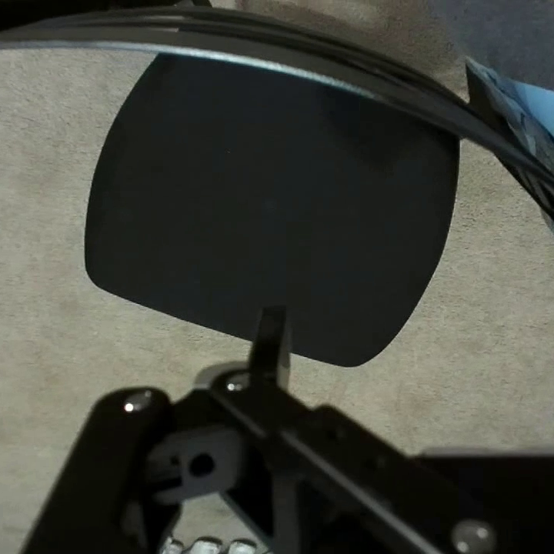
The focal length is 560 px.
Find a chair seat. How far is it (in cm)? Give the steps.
Pixel: (271, 197)
Endpoints: (99, 157), (439, 257)
Size in the image = √((439 − 99)² + (257 − 157)²) = 354 px
Actual size ≈ 43.9 cm
Distance = focal length × actual size ÷ size in the image = 560 × 43.9 ÷ 354 = 69.4 cm
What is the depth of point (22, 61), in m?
1.053
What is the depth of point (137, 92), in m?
0.637
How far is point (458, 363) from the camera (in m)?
1.508
